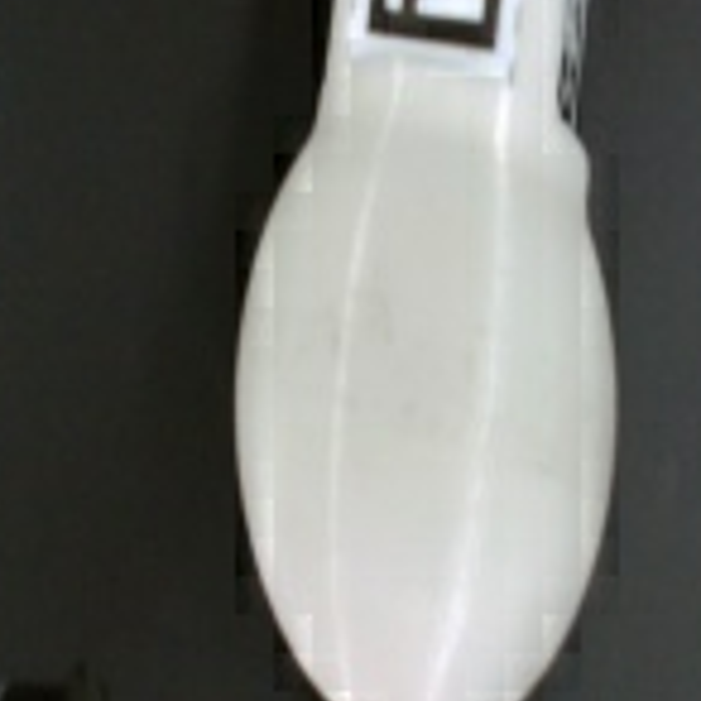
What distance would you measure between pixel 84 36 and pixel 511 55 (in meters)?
0.090

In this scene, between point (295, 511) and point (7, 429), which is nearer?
point (295, 511)

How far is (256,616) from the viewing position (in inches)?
6.12

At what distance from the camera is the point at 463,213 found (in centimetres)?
10.4

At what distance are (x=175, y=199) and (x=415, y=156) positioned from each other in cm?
6.5

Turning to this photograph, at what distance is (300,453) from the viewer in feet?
0.357

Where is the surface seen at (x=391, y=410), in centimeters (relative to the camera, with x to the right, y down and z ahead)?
(0.6, 0.5, 10.3)

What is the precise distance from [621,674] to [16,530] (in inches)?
4.87

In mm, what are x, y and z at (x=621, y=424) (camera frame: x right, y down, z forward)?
(56, 9, 154)

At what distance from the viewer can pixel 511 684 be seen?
105 millimetres

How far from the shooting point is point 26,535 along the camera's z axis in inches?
6.16

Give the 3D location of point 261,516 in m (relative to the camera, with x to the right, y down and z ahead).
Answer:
(-0.013, 0.014, 0.115)

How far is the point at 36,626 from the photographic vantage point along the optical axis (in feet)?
0.514

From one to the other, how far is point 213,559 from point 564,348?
0.080 m

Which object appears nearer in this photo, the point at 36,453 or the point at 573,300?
the point at 573,300

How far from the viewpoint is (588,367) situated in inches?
4.23

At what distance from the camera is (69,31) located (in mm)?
155

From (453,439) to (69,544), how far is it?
9.1 cm

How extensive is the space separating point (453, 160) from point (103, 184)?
8.0cm

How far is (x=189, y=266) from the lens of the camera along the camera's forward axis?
155mm

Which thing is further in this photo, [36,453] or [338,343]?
[36,453]
